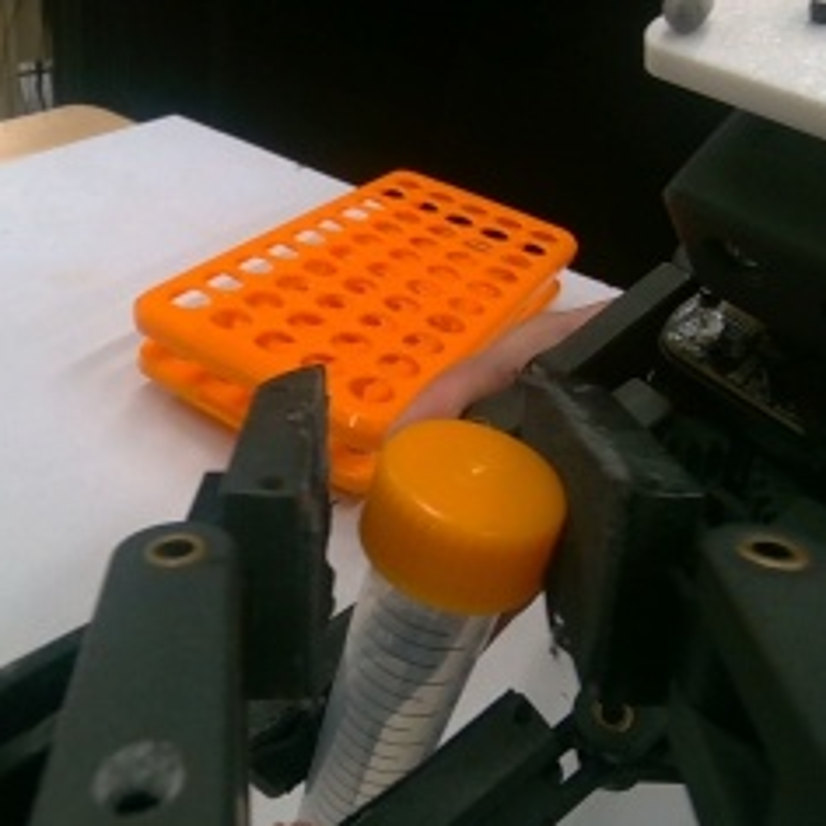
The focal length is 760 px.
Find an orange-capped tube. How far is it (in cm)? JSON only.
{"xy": [463, 509], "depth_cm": 7.6}
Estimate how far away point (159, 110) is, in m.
1.409
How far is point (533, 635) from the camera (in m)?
0.273
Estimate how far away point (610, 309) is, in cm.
13.4
